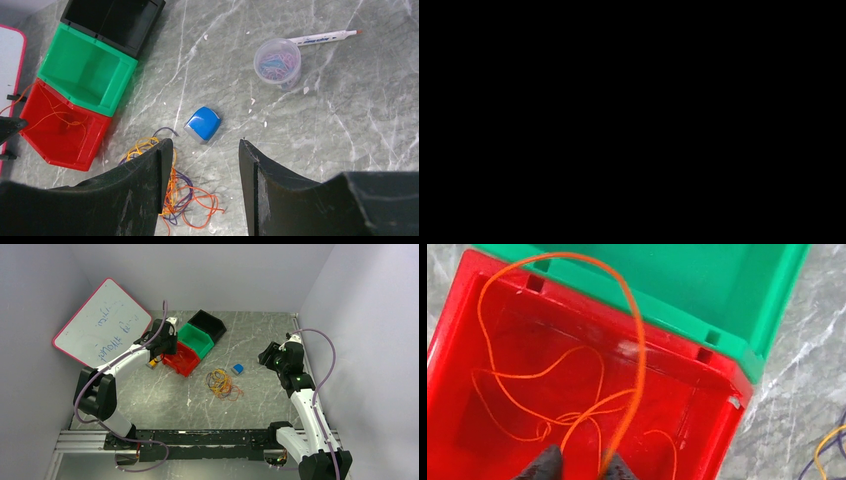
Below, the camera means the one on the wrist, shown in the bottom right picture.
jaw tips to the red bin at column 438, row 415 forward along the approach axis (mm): 36
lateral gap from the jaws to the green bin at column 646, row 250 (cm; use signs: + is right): 3.8
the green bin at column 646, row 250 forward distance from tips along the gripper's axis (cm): 16.3
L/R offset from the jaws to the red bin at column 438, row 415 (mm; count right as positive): -75
